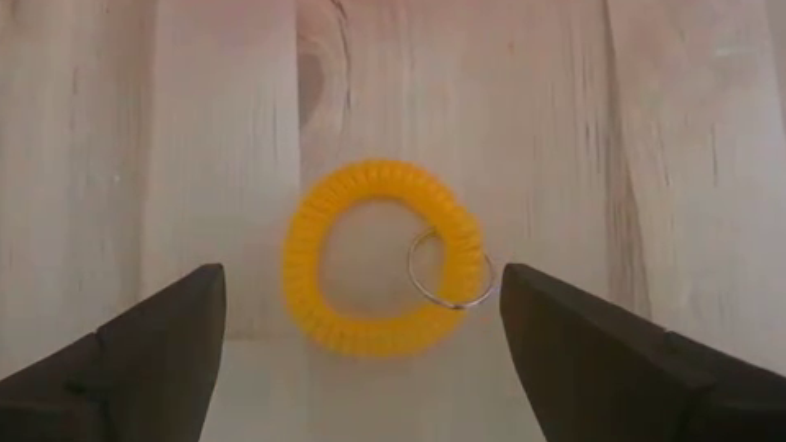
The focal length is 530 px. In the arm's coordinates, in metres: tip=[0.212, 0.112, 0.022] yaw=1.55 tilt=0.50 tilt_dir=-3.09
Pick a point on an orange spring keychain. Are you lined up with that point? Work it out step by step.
Orange spring keychain: at (370, 254)
Spot straight below the gripper: (361, 284)
Gap right in the image: about 0.003 m
Gap up in the image: about 0.008 m
Image right, in the arm's axes = (cos(yaw), sin(yaw)) = (cos(1.55), sin(1.55)) = (0.021, 1.000)
Image up, in the arm's axes = (-sin(yaw), cos(yaw)) = (-1.000, 0.021)
Move = gap right * image right + gap up * image up = 0.003 * (0.021, 1.000) + 0.008 * (-1.000, 0.021) = (-0.008, 0.003) m
Goal = tip + move = (0.212, 0.112) + (-0.008, 0.003) = (0.204, 0.115) m
Length of the move = sqrt((-0.008)^2 + 0.003^2) = 0.009 m
Lined up (within 0.02 m)? 0.009 < 0.02, so yes
